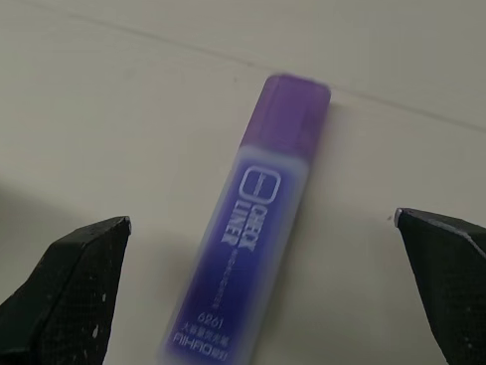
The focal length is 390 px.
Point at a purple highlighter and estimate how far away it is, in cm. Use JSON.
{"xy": [234, 285], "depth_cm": 11.6}
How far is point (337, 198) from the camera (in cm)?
14.4
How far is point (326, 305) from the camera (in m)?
0.124
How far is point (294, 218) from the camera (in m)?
0.141
